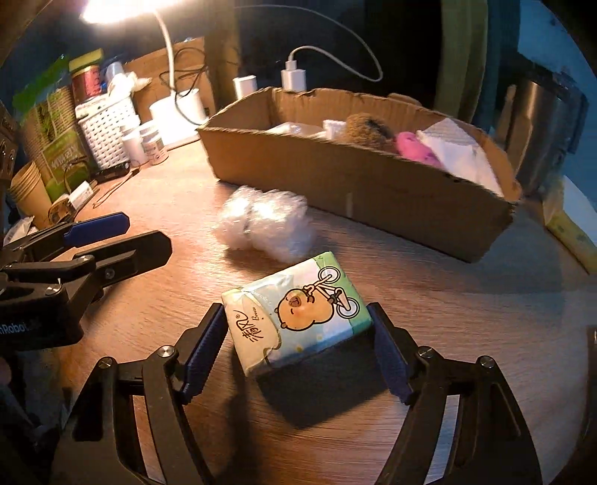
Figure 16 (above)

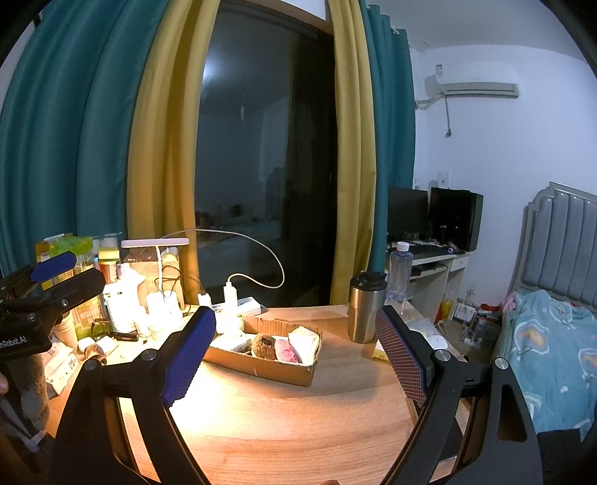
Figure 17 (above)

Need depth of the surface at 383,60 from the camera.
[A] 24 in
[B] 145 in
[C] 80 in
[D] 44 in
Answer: [D] 44 in
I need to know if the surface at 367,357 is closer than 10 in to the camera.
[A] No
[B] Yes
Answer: [A] No
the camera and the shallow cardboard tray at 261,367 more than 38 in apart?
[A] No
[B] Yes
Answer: [A] No
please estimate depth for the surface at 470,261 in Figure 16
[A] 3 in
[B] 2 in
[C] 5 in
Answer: [C] 5 in
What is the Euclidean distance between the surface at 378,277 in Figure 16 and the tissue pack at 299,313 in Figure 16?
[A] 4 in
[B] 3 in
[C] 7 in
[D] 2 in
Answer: [B] 3 in
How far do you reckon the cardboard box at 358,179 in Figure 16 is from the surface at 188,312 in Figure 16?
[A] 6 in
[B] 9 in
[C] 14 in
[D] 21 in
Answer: [A] 6 in
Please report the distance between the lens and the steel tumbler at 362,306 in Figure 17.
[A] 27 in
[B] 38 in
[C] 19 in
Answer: [C] 19 in
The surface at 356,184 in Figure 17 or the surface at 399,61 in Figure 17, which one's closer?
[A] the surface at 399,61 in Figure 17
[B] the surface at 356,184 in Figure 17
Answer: [B] the surface at 356,184 in Figure 17
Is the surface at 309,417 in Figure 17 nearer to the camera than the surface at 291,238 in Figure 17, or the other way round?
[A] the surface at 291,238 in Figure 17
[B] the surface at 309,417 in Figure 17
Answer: [B] the surface at 309,417 in Figure 17
